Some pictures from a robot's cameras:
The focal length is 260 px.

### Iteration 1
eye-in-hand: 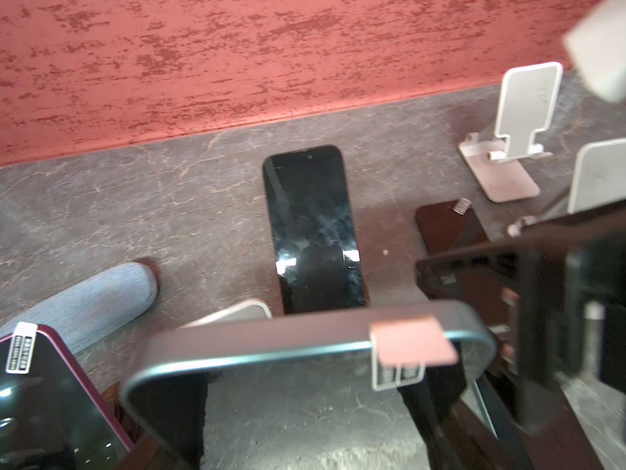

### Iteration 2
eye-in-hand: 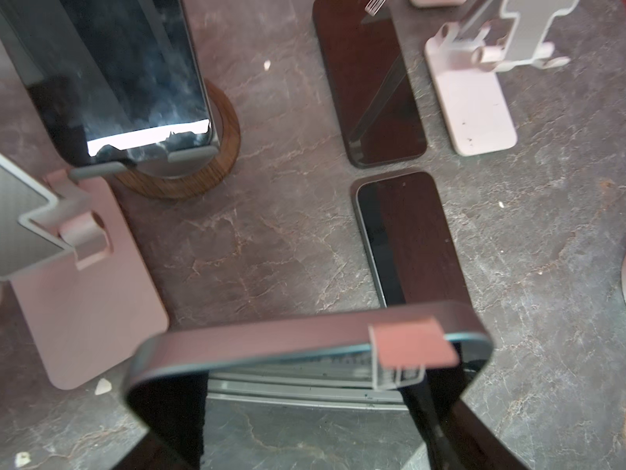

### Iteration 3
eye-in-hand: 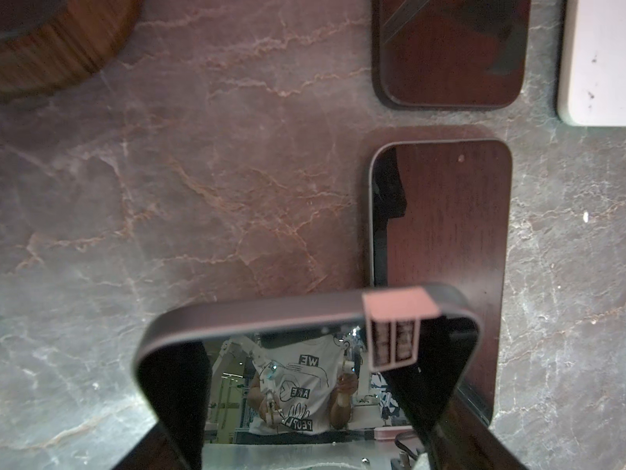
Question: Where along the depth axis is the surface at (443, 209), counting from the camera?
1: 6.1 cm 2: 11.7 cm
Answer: 2: 11.7 cm

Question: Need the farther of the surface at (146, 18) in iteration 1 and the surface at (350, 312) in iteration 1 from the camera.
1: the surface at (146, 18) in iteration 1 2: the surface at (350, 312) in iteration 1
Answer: 1: the surface at (146, 18) in iteration 1

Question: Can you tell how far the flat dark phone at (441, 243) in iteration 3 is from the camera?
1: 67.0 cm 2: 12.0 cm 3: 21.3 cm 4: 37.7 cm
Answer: 2: 12.0 cm

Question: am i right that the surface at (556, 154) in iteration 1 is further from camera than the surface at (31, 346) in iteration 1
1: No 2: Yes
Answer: 2: Yes

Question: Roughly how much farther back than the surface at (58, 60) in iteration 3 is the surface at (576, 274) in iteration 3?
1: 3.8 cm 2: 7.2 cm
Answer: 2: 7.2 cm

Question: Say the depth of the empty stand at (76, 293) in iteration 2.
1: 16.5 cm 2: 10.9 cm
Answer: 1: 16.5 cm

